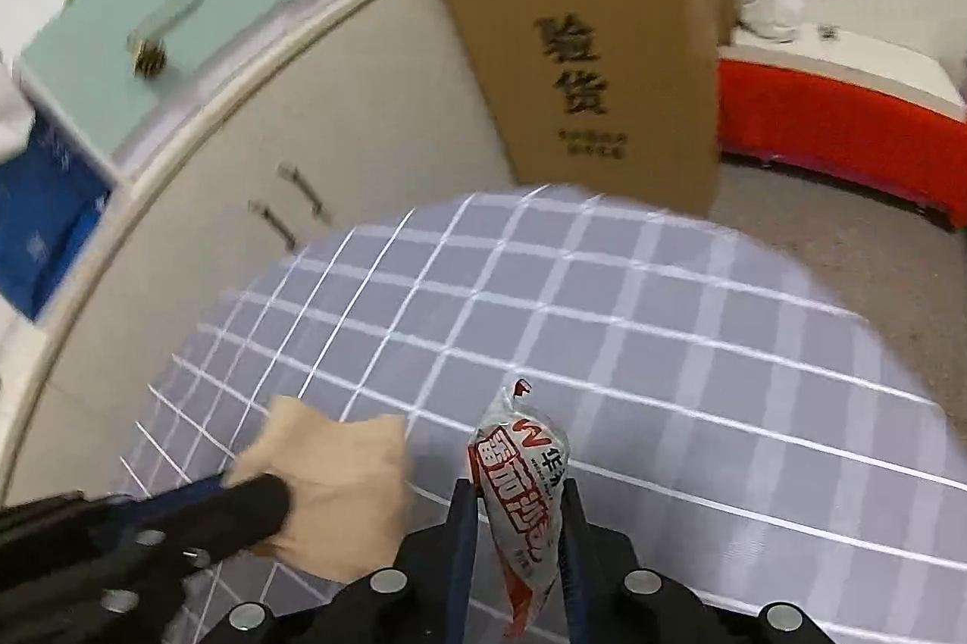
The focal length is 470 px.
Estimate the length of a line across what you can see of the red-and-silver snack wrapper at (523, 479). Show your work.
True span ≈ 6.0 cm
Opposite edges: (503, 386), (549, 592)
Span in the image = √((549 − 503)² + (592 − 386)²) = 211 px
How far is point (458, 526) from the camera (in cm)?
9.4
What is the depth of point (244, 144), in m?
0.486
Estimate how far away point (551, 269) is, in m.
0.229
